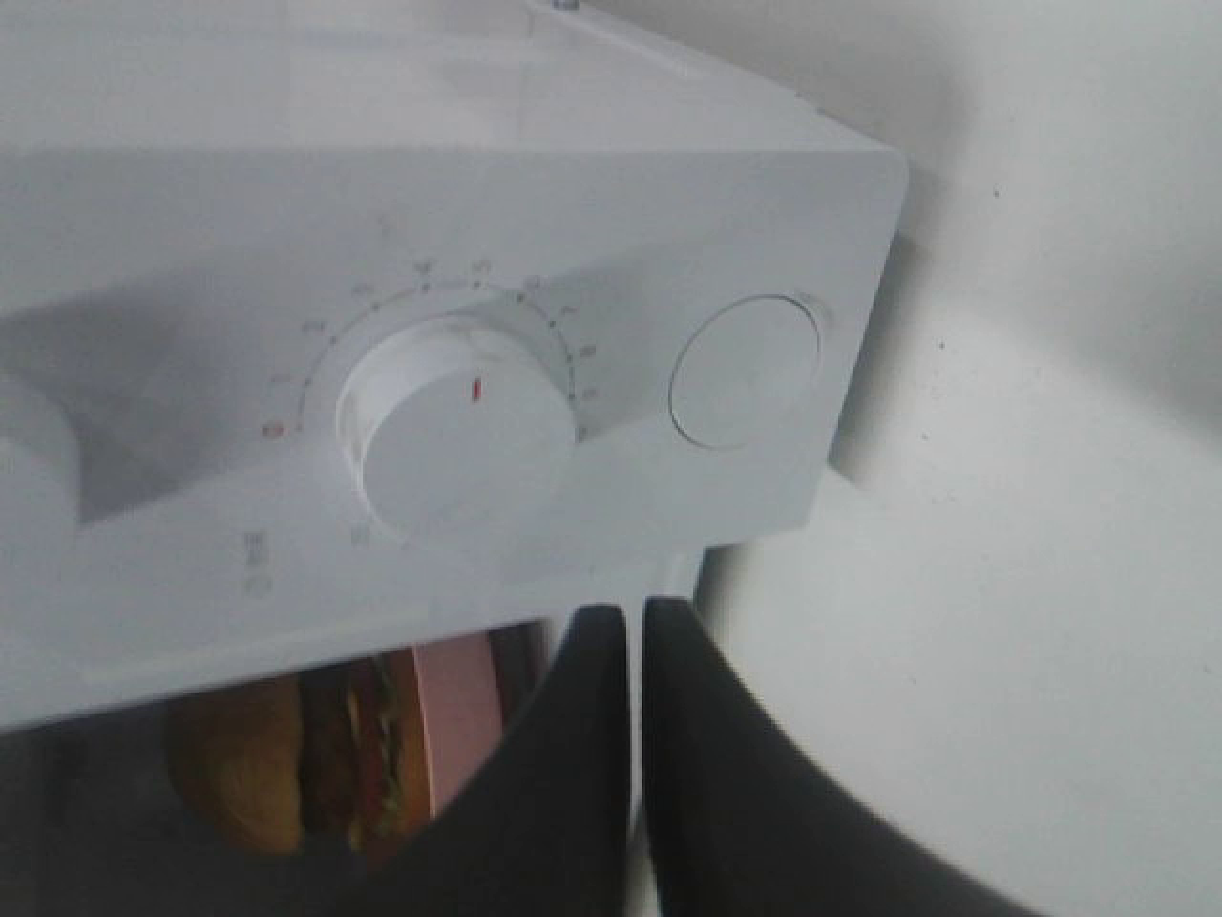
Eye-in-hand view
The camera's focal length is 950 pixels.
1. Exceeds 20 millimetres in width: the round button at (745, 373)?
Yes
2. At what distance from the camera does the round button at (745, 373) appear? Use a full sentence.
Measured from the camera, the round button at (745, 373) is 193 millimetres away.
